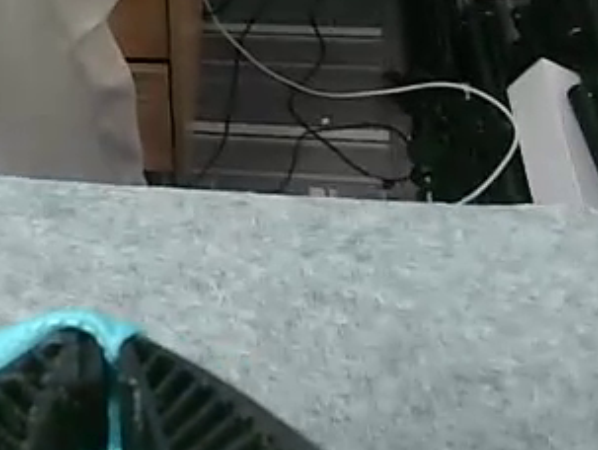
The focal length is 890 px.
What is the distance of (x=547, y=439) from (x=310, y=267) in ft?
0.284

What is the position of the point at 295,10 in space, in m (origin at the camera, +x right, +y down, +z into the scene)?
(-0.006, -0.333, 1.400)

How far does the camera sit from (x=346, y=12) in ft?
4.589

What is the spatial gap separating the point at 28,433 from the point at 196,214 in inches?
8.39

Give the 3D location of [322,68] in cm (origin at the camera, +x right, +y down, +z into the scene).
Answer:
(3.5, -23.1, 133.2)

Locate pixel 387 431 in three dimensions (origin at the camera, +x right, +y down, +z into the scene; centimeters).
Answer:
(2.5, 6.0, 27.0)

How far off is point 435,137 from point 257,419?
3.587ft

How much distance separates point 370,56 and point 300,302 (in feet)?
3.583

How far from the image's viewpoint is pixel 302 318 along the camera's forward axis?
0.291 metres

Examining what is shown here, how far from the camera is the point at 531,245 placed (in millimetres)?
310

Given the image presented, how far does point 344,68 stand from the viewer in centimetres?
133.3

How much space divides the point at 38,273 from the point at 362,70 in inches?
42.29

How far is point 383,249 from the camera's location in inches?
12.10

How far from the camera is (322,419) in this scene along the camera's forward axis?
271mm

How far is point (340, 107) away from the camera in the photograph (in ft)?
4.226

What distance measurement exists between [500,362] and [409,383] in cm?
2.9

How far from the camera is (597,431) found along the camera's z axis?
273 mm

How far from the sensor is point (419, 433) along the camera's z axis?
270mm
